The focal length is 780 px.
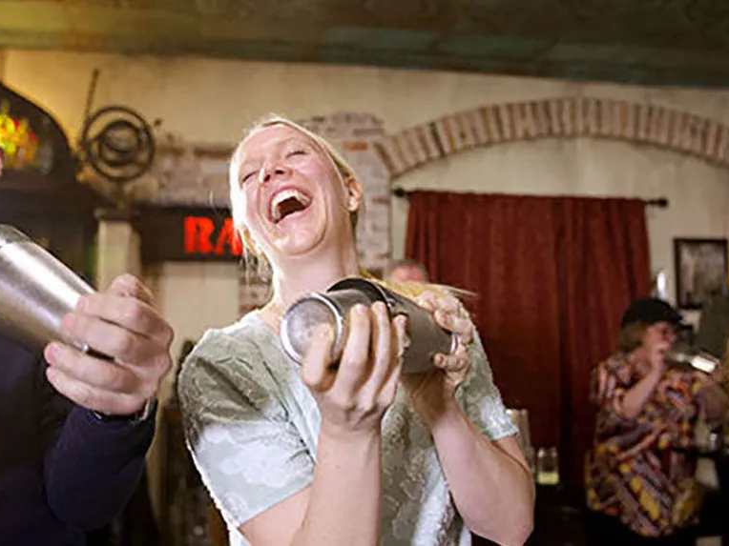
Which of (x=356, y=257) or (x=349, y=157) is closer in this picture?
(x=356, y=257)

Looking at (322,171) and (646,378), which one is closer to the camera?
(322,171)

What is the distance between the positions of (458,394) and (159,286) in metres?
2.74

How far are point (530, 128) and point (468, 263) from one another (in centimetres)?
75

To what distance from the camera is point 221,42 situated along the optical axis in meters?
3.45

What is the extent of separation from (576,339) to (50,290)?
357cm

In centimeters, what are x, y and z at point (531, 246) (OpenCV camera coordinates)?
(81, -13, 382)

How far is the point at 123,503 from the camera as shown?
63 centimetres

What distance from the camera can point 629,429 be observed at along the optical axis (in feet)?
8.25

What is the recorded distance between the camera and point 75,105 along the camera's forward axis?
343cm

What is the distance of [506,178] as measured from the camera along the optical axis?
3904 mm

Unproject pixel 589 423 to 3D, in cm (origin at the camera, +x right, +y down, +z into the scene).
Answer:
(107, 72, 376)

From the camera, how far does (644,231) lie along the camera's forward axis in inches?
156

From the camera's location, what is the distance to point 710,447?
2846mm

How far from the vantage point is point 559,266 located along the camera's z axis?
3889 millimetres

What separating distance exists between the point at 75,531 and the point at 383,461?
33cm

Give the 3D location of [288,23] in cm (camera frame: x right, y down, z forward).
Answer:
(-32, -104, 325)

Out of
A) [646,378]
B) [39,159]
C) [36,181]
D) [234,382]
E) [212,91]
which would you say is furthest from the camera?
[212,91]

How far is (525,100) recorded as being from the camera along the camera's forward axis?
3909mm

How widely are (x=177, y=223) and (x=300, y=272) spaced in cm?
269

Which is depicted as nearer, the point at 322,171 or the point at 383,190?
the point at 322,171

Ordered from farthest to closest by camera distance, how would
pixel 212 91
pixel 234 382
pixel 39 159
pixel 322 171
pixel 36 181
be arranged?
pixel 212 91 > pixel 39 159 > pixel 36 181 > pixel 322 171 > pixel 234 382

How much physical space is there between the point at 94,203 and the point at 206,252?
529 millimetres
